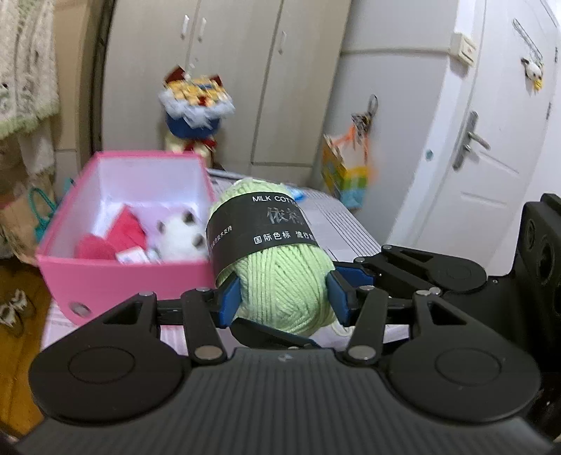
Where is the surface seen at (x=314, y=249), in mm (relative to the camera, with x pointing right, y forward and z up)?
(18, 151, -20)

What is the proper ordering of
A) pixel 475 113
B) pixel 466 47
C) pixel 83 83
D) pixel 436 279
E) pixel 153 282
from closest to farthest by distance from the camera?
pixel 436 279, pixel 153 282, pixel 466 47, pixel 475 113, pixel 83 83

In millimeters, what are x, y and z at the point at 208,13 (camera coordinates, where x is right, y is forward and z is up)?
(-304, 793, 818)

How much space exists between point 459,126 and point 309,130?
747mm

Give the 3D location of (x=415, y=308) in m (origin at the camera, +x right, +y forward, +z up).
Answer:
(0.049, 0.083, -0.034)

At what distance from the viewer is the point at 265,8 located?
862mm

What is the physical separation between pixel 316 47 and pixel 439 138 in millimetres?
724

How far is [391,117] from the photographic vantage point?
0.861 meters

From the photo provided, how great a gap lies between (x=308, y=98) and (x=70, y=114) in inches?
45.73

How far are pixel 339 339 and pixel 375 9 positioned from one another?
1.279 metres

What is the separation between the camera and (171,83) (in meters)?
0.754

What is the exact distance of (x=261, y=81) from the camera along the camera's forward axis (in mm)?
1049

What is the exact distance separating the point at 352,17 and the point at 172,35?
34.80 inches

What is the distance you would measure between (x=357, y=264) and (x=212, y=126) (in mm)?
827

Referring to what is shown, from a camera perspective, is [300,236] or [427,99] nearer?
[300,236]

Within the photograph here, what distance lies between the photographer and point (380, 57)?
0.887 meters

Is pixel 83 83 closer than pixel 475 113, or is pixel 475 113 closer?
pixel 475 113

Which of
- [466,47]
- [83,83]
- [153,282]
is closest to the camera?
[153,282]

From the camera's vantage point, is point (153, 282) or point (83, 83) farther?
point (83, 83)

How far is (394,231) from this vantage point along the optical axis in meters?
0.876

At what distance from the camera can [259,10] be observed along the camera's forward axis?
85.9cm

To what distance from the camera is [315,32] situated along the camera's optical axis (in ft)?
3.283

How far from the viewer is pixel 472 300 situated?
11.6 centimetres
